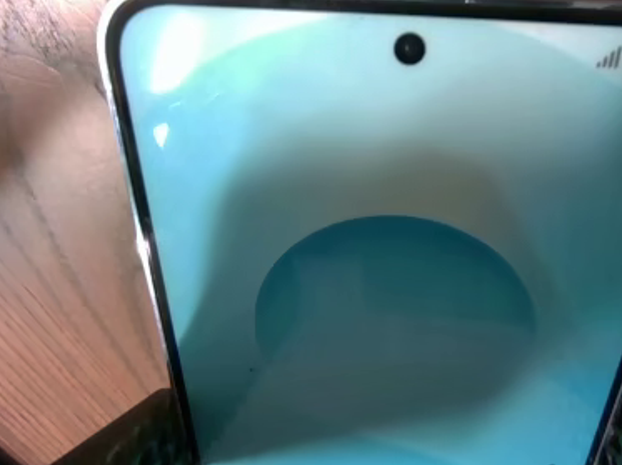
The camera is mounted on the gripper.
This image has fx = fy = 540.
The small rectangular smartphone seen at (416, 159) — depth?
6.7 cm
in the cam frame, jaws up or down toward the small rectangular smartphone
up
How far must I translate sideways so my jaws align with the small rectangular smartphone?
0.5 cm to the right
